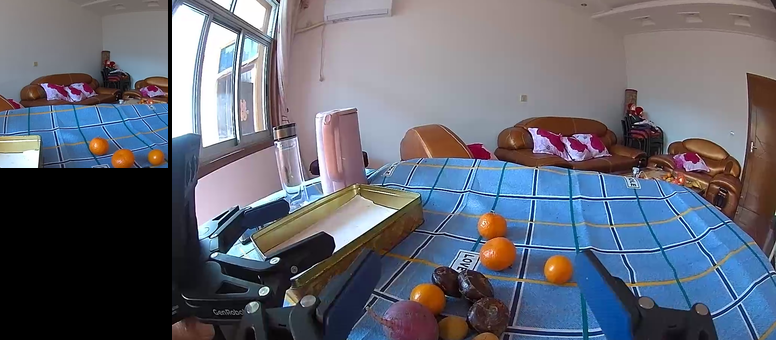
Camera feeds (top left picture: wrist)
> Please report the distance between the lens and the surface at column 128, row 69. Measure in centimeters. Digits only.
451.6
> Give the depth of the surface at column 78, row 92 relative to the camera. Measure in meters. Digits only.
2.964
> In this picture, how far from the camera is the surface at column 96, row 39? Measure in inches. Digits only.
183.5
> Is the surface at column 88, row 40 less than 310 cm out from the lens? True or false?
false
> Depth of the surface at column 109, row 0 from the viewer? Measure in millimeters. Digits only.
3668
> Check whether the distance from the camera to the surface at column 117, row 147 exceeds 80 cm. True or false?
false
